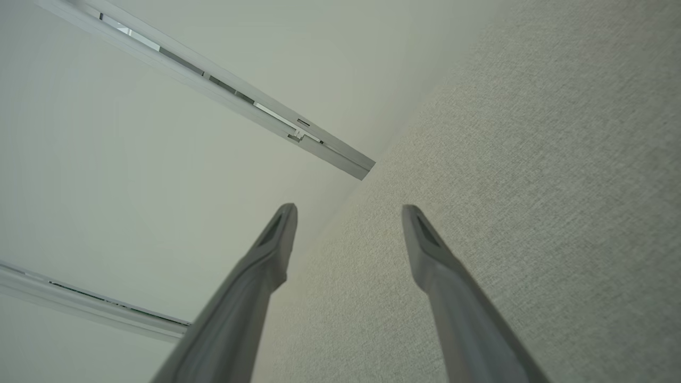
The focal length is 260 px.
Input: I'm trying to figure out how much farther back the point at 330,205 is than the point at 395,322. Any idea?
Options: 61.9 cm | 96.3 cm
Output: 61.9 cm
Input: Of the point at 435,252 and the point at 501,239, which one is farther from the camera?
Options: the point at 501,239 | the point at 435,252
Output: the point at 501,239
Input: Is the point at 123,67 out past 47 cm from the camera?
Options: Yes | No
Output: Yes
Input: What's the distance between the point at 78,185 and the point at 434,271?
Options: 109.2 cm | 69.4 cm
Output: 109.2 cm
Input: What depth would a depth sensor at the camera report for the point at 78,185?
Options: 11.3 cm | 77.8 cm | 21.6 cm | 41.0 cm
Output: 77.8 cm
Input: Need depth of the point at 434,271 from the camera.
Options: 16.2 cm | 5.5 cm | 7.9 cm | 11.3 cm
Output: 7.9 cm
